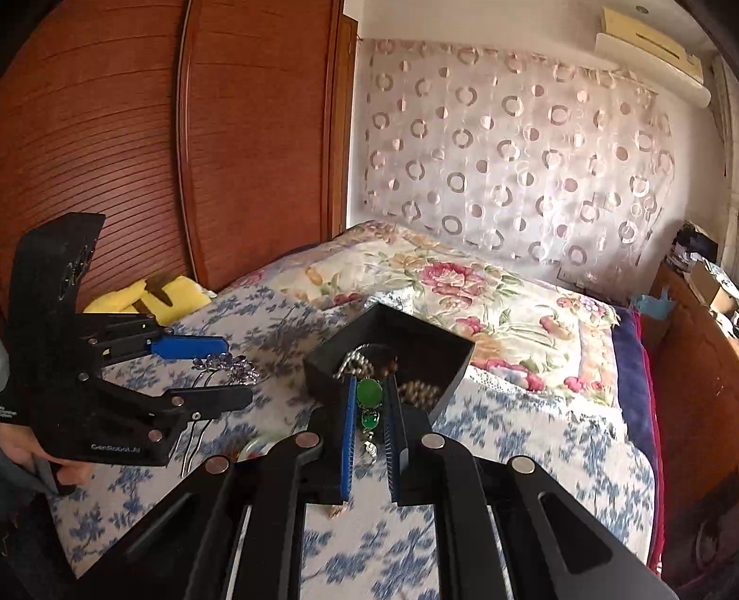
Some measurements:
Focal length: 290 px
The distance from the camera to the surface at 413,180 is 6.7 ft.
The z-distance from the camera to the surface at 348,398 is 0.3 ft.
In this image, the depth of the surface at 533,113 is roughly 4.5 ft.
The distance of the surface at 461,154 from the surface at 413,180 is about 1.4 ft.
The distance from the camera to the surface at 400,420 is 0.3 ft.
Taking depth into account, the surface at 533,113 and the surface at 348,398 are 6.8 ft apart.
